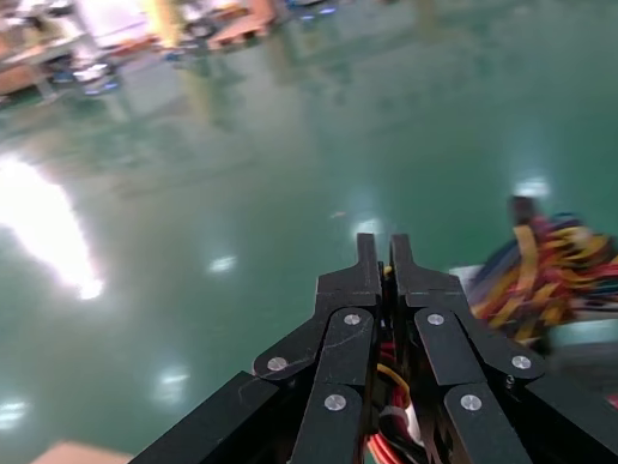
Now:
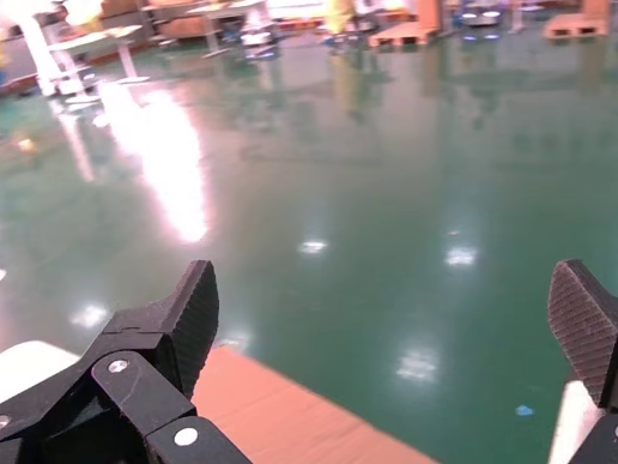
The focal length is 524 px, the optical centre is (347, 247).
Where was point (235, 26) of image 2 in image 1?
[64, 66]
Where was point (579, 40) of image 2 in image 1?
out of view
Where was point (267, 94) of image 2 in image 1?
[123, 126]
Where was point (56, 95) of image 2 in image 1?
out of view
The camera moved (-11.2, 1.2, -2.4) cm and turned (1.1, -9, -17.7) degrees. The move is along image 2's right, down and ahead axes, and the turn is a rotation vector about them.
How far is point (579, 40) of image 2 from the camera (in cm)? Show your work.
Match in image 1: out of view, so can't triangulate
Depth by eye ≈ 535.0 cm
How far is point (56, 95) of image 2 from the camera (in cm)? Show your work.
Match in image 1: out of view, so can't triangulate
Depth by eye ≈ 583.2 cm
